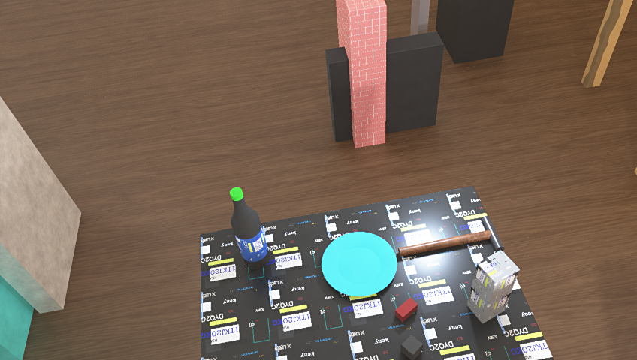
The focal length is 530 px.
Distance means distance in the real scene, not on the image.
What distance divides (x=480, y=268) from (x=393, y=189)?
4.934 ft

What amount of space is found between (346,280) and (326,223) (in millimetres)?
209

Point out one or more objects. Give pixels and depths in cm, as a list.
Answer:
- bottle (249, 232): 138.8 cm
- hammer (458, 240): 149.5 cm
- plate (359, 264): 149.5 cm
- block (406, 309): 136.7 cm

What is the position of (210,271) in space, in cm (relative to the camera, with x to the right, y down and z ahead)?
(-31.1, 26.3, 152.8)

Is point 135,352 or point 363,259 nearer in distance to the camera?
point 363,259

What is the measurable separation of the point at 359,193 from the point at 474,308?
141.0cm

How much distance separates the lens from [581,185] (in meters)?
2.64

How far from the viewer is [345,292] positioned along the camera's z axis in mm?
1426

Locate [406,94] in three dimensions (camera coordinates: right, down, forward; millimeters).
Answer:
(463, -451, 2803)

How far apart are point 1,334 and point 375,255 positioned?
5.428ft

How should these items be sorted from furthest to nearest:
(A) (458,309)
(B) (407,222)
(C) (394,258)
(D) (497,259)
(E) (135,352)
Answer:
(E) (135,352) > (B) (407,222) > (C) (394,258) > (A) (458,309) > (D) (497,259)

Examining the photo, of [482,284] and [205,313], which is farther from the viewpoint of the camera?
[205,313]

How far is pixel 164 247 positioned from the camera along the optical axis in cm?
261.6

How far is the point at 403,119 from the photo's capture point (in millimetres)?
2934

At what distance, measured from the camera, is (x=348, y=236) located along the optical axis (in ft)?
5.07

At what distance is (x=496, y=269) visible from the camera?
122.0 centimetres

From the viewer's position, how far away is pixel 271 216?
2.68 meters

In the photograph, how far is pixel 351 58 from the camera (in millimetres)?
2490
